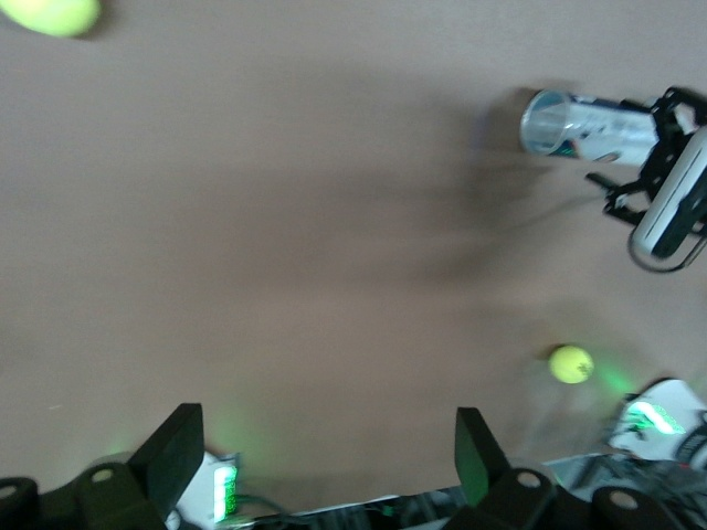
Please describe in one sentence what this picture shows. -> The picture shows a plain, light brownish surface with two yellow-green balls, a clear cylindrical container held by another robotic gripper at the right, and dark gripper fingers along the bottom edge.
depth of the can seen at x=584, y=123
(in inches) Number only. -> 19.4
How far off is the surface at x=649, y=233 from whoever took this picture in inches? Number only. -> 16.5
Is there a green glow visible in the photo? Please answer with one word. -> Yes
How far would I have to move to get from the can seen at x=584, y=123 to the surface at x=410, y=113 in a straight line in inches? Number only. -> 8.0
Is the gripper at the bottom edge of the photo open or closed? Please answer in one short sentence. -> The gripper is open.
